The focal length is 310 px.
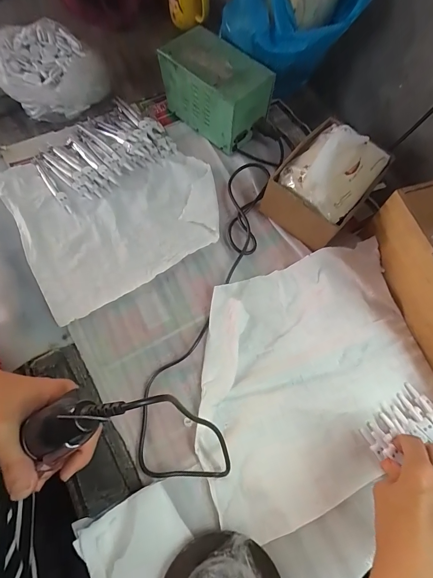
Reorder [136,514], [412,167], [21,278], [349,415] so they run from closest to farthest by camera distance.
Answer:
[136,514], [349,415], [21,278], [412,167]

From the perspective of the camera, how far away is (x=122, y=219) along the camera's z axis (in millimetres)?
457

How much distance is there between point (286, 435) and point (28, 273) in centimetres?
38.7

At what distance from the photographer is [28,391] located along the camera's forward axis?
26.8 cm

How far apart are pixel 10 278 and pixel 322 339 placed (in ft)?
1.380

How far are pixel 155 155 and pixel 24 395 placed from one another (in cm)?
39.2

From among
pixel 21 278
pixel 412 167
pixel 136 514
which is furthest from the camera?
pixel 412 167

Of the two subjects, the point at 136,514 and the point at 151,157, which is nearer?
the point at 136,514

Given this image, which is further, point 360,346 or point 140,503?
point 360,346

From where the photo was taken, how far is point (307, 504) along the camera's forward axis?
32.0 centimetres

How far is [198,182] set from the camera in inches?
18.66

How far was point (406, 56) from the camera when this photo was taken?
0.432 meters

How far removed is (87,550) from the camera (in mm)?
307

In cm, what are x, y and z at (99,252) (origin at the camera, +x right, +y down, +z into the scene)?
(-16.2, -5.1, 43.4)

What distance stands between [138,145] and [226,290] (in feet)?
0.899

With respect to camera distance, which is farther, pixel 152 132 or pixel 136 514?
pixel 152 132

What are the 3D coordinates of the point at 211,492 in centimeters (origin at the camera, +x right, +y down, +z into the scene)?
(-0.6, 21.6, 33.1)

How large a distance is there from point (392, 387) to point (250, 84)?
0.448 meters

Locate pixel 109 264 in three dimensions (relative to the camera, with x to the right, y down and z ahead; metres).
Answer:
(-0.146, -0.033, 0.427)

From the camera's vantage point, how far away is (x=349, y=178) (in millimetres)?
399

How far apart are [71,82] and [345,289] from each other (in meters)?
0.569

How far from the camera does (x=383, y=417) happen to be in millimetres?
362

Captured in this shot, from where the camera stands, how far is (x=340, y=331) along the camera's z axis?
15.30 inches
